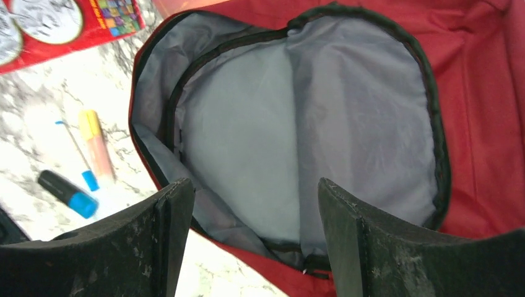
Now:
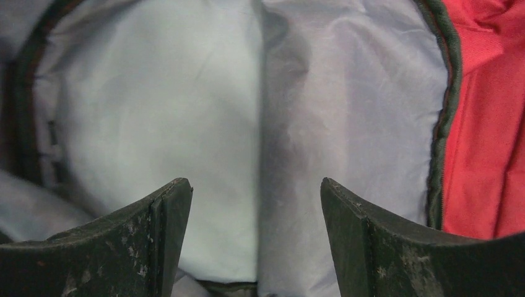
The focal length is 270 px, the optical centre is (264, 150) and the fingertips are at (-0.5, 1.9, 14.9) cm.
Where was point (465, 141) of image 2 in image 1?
[475, 120]
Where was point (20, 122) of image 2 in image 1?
[167, 129]
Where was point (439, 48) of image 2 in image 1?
[407, 50]
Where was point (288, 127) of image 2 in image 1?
[306, 114]
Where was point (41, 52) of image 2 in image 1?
[180, 95]
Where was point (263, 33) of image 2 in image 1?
[290, 65]
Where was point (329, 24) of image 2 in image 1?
[321, 49]
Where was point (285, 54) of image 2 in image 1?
[300, 72]
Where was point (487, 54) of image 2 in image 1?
[447, 46]
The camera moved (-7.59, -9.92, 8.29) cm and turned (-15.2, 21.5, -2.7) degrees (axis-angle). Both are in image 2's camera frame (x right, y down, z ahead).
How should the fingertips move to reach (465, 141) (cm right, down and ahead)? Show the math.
Match in image 1: (475, 120)
Lens distortion: small
With the camera's turn undone = (475, 120) rotated by (15.2, -21.5, 2.7) degrees = (353, 63)
Shift in x = 353 - 465 = -112 px
Pixels from centre = 353 - 264 = 89 px
Depth = (focal length · move right - pixels from centre · move ahead) / shift = (270 · (-7.59) - 89 · 8.29) / (-112) = (-2049.3 - 737.81) / (-112) = -2787.11 / (-112) = 24.9 cm
Right of the camera ≈ 18.9 cm
Down from the camera ≈ -0.8 cm
From the fingertips = (right, down, depth) - fingertips = (18.9, -0.8, 24.9) - (-0.5, 1.9, 14.9) = (19.4, -2.7, 10.0) cm
Between the fingers? no
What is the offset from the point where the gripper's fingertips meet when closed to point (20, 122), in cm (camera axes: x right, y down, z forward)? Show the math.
Match in image 1: (167, 129)
Lens distortion: small
With the camera's turn undone = (167, 129) rotated by (15.2, -21.5, 2.7) degrees = (17, 27)
Shift in y = 27 - 122 = -95 px
Pixels from centre = 27 - 150 = -123 px
Depth = (focal length · move down - pixels from centre · move ahead) / shift = (270 · (-9.92) - (-123) · 8.29) / (-95) = (-2678.4 - (-1019.67)) / (-95) = -1658.73 / (-95) = 17.5 cm
Right of the camera ≈ -16.0 cm
Down from the camera ≈ -1.8 cm
From the fingertips = (right, down, depth) - fingertips = (-16.0, -1.8, 17.5) - (-0.5, 1.9, 14.9) = (-15.5, -3.7, 2.6) cm
Between the fingers? no
